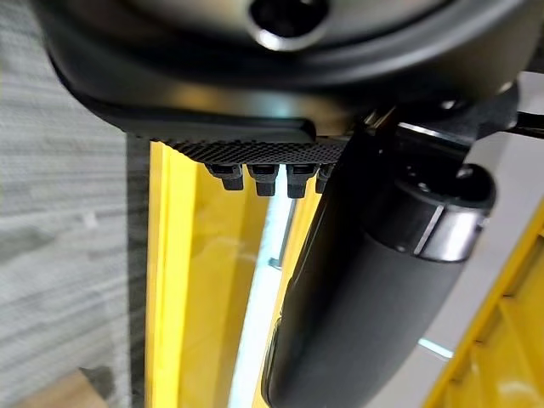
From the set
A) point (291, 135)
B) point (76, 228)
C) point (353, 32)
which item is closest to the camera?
point (353, 32)

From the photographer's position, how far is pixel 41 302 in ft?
2.184

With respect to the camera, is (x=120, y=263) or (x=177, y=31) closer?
(x=177, y=31)

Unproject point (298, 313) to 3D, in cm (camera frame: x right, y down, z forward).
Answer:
(0.4, 2.8, 7.2)

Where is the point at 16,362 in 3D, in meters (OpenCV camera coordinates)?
(-0.721, 0.398, 0.665)

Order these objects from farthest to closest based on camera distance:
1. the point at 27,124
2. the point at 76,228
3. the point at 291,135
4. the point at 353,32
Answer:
1. the point at 76,228
2. the point at 27,124
3. the point at 291,135
4. the point at 353,32

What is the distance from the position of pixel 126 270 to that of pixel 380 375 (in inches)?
37.55

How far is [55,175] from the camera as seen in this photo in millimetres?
589

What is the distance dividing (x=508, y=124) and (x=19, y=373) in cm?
110.3

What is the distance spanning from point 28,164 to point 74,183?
0.314 feet

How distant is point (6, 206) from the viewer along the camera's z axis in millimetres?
537

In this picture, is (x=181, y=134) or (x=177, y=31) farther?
(x=181, y=134)

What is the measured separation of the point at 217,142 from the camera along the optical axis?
0.243ft

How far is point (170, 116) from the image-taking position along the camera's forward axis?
56mm

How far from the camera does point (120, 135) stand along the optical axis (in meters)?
0.667

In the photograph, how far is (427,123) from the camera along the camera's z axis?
5.1cm

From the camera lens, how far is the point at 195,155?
0.295ft

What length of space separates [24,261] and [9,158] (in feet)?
0.821

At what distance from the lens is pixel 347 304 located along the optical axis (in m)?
0.062

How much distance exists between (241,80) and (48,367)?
1.101 meters

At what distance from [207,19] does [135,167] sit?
815 mm

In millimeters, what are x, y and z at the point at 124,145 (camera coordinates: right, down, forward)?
(-429, -185, 688)
